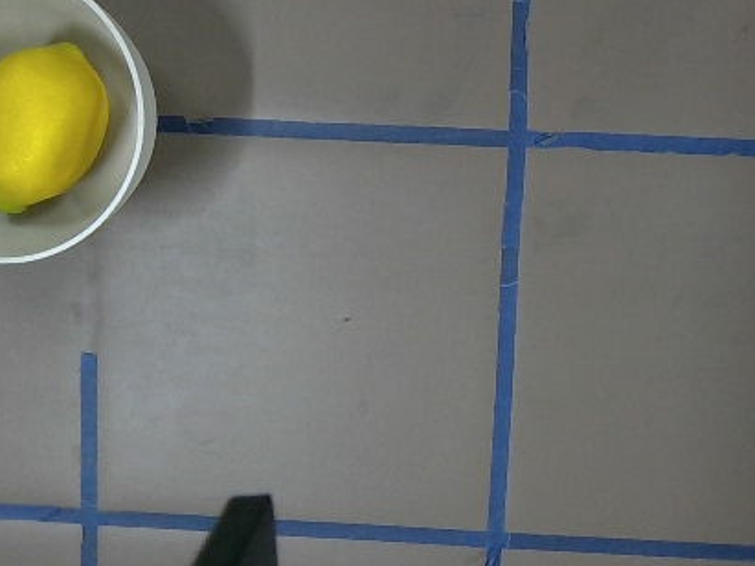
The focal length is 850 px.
**Would the gripper still be short of the lemon after advancing 0.67 metres in the direction it points? True or false?**
false

**Relative to the TCP, is the lemon off to the right? True or false?**
false

**Vertical misalignment, gripper frame, to the lemon: how much and which way (metres)?**
up 0.068 metres

